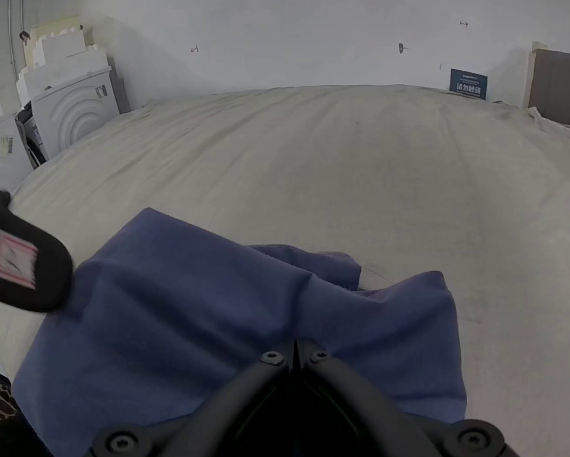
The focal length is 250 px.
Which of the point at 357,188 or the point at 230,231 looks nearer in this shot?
the point at 230,231

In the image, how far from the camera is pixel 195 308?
13.5 cm

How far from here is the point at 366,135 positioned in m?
0.35

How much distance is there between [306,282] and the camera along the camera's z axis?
13.6 centimetres

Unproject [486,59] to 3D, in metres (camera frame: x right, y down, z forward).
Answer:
(0.831, -0.723, 0.638)

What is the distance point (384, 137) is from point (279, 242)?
0.862 feet

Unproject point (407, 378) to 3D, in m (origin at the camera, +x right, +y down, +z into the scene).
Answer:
(0.062, 0.077, 0.101)

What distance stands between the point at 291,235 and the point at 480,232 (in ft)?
0.56

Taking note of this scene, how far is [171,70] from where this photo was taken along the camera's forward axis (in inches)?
44.28

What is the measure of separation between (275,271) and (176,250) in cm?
7.0

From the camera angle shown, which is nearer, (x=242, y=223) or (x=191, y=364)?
(x=191, y=364)

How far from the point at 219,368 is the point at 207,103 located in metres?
0.88

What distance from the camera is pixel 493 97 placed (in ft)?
2.37

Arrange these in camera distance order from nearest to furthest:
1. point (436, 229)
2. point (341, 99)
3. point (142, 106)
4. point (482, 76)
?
1. point (436, 229)
2. point (341, 99)
3. point (482, 76)
4. point (142, 106)

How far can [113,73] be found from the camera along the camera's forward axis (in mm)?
1157

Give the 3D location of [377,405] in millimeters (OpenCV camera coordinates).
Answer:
(25, 49, 54)

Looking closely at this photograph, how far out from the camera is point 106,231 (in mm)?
238

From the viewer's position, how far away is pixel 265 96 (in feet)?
2.43

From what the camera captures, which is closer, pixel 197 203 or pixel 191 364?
pixel 191 364

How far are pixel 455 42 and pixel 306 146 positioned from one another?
982 mm

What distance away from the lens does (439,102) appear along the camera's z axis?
1.767 ft

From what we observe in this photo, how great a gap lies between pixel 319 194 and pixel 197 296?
0.503 ft

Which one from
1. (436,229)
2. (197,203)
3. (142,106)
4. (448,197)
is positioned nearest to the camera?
(436,229)
